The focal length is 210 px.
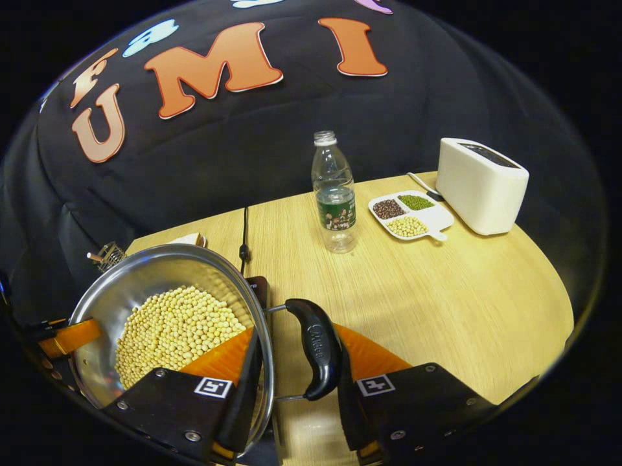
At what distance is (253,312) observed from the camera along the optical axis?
4.84 inches

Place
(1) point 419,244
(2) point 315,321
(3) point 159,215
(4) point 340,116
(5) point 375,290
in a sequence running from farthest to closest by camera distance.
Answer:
1. (3) point 159,215
2. (4) point 340,116
3. (1) point 419,244
4. (5) point 375,290
5. (2) point 315,321

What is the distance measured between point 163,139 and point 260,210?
366 mm

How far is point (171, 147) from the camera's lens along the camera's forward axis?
1.394 feet

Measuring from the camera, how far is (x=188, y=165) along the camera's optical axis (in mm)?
477

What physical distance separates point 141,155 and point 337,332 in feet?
2.19

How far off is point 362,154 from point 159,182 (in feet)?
2.04

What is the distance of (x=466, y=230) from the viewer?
1.079 ft

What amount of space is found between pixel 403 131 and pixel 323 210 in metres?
0.48

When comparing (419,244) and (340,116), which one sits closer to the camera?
(419,244)

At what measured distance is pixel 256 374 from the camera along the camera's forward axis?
0.261 ft

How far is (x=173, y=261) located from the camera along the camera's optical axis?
18.9cm

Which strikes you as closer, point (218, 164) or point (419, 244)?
point (419, 244)

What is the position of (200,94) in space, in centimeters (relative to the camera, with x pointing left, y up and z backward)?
(25.9, 39.6, -34.5)

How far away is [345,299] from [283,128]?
47.8 centimetres

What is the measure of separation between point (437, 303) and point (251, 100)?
1.975ft

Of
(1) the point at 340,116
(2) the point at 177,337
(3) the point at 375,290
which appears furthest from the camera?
(1) the point at 340,116

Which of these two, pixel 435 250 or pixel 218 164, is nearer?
pixel 435 250

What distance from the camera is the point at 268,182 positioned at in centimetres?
57.6

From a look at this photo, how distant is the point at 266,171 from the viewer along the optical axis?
553 millimetres

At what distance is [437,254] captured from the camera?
0.30 metres

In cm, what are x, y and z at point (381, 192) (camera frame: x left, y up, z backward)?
(-17.8, 11.5, -49.2)

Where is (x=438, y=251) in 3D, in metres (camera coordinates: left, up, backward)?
(-0.221, -0.034, -0.306)
